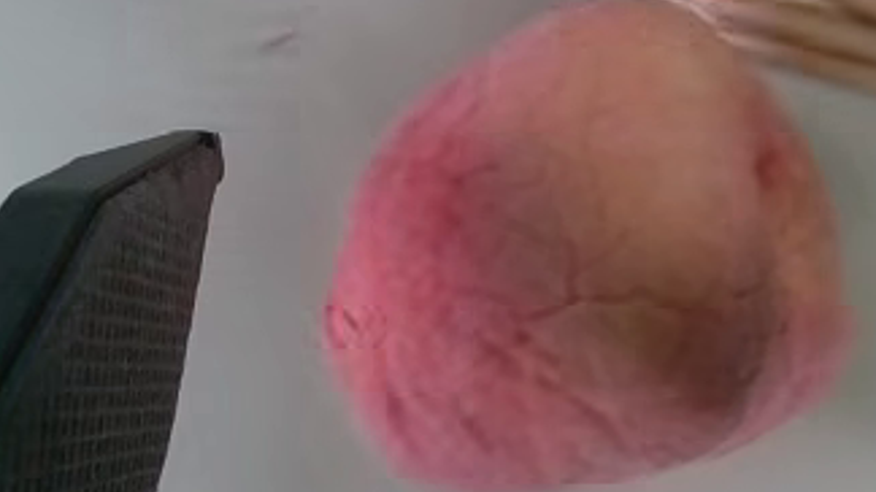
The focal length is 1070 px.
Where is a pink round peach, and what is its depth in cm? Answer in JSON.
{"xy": [590, 244], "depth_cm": 11.5}
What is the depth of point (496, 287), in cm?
11.4
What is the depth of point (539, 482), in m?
0.115
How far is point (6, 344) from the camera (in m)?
0.064
